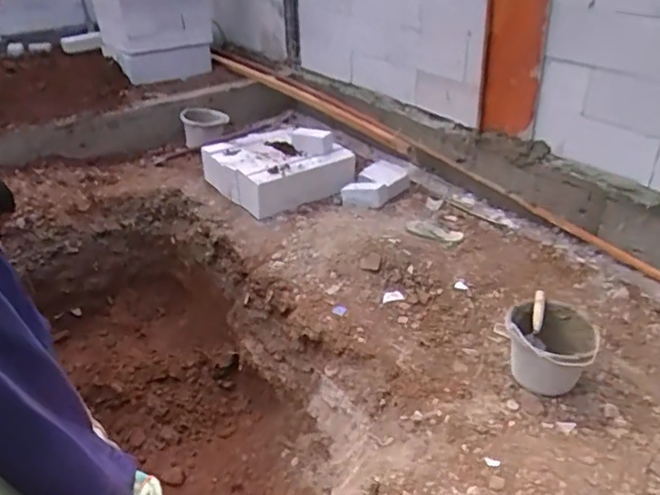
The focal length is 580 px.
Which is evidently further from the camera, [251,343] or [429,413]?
[251,343]

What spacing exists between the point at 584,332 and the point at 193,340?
1609 mm

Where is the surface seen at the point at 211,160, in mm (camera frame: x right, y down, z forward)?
(-525, -384, 2555)

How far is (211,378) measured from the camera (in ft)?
7.713

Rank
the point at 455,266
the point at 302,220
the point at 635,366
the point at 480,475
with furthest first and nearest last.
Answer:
the point at 302,220
the point at 455,266
the point at 635,366
the point at 480,475

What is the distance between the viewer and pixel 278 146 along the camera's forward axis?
8.129ft

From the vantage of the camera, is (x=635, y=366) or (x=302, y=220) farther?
(x=302, y=220)

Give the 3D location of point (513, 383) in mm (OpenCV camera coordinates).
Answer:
(568, 419, 1782)

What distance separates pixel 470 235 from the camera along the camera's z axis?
2.335 meters

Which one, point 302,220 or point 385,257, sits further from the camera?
point 302,220

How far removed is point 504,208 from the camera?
8.282ft

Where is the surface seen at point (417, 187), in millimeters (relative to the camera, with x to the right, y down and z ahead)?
(387, -267, 2548)

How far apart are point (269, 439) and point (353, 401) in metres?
0.444

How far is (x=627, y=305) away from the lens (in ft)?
6.906

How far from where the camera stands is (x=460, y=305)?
6.727ft

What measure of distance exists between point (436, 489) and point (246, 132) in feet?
6.017

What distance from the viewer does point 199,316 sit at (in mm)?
2543

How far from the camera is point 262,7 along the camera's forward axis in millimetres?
2689

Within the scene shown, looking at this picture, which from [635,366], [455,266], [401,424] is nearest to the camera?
[401,424]

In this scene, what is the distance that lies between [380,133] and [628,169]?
100.6cm

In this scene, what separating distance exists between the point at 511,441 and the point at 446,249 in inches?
33.70

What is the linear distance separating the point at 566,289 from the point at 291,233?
1073mm

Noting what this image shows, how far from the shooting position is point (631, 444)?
158.5 cm
